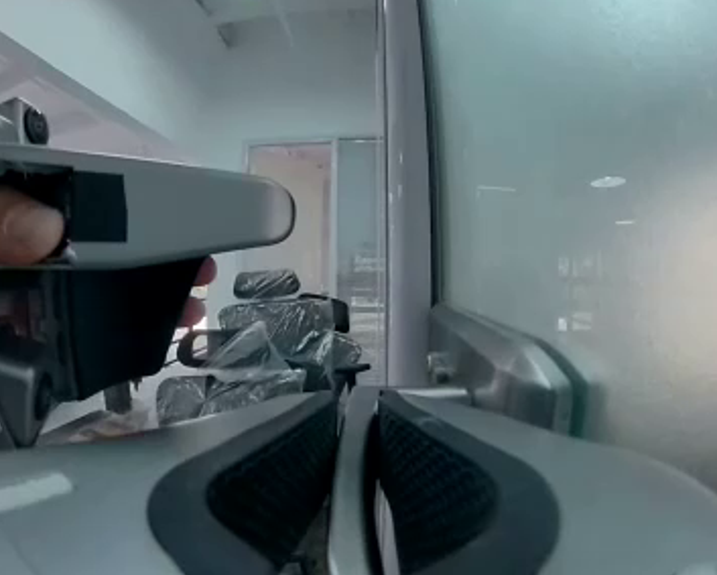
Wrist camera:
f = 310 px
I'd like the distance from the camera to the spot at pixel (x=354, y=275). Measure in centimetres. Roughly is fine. 319 cm.
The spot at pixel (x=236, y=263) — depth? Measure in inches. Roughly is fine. 128 in.
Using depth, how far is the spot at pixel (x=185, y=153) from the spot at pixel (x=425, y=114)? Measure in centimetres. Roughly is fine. 344 cm.
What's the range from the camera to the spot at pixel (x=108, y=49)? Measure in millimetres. 1590 mm.
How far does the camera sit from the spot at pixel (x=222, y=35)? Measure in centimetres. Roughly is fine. 280 cm.
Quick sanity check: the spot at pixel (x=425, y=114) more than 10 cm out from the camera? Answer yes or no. Yes.
